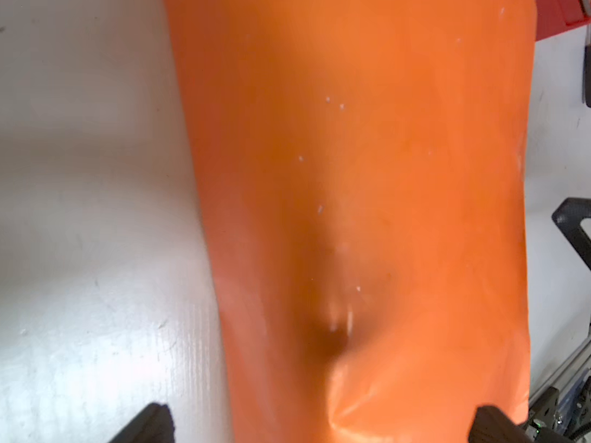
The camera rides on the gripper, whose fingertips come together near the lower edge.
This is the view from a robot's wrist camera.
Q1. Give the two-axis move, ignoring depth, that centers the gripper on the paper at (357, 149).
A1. Right: 0.010 m / up: 0.059 m

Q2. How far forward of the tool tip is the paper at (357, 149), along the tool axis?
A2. About 0.037 m

